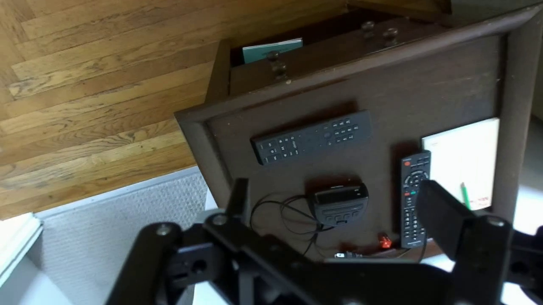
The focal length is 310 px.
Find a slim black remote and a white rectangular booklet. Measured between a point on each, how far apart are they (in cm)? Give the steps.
Slim black remote: pixel (314, 137), depth ≈ 46.3 cm
White rectangular booklet: pixel (462, 153), depth ≈ 52.8 cm
Offset in the image plane ≈ 26.1 cm
Depth offset = 52.8 − 46.3 = 6.5 cm
Straight-line distance = √(offset in the image plane² + depth offset²) = √(26.1² + 6.5²) = 26.9 cm
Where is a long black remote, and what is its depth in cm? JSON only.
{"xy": [409, 203], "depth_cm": 54.8}
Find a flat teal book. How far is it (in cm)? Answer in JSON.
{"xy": [259, 51], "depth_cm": 83.4}
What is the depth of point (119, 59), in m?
1.034
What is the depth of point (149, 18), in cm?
98.2
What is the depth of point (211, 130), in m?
0.459
